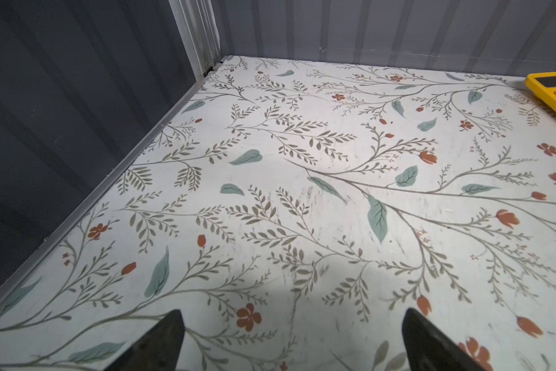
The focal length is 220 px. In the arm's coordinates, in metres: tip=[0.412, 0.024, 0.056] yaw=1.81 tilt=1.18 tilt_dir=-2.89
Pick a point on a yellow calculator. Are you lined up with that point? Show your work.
Yellow calculator: pixel (548, 85)
Going straight down, the gripper lands at: (294, 342)
Error right in the image ≈ 0.291 m
Error up in the image ≈ 0.223 m
Image right, in the arm's axes = (cos(yaw), sin(yaw)) = (cos(1.81), sin(1.81)) = (-0.237, 0.972)
Image up, in the arm's axes = (-sin(yaw), cos(yaw)) = (-0.972, -0.237)
Move = error right × image right + error up × image up = 0.291 × (-0.237, 0.972) + 0.223 × (-0.972, -0.237) = (-0.286, 0.230) m
Target = tip + move = (0.412, 0.024) + (-0.286, 0.230) = (0.126, 0.254) m
Distance to move = √((-0.286)² + 0.230²) = 0.367 m
Lined up (within 0.02 m)? 0.367 ≥ 0.02, so no
